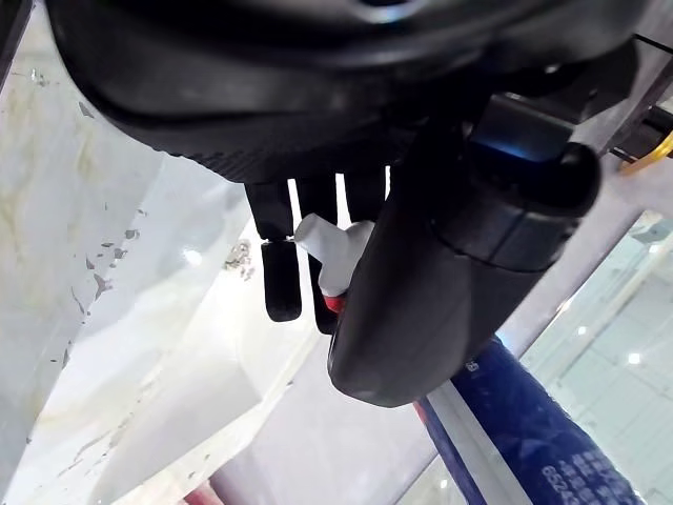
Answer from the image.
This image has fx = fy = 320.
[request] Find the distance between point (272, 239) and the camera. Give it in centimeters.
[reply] 14.1 cm
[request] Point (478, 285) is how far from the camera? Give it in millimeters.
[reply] 55 mm
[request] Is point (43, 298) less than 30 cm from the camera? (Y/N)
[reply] Y
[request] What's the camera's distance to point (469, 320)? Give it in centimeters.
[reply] 6.1 cm
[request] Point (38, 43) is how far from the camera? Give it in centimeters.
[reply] 13.7 cm
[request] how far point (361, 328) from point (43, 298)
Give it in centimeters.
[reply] 18.0 cm
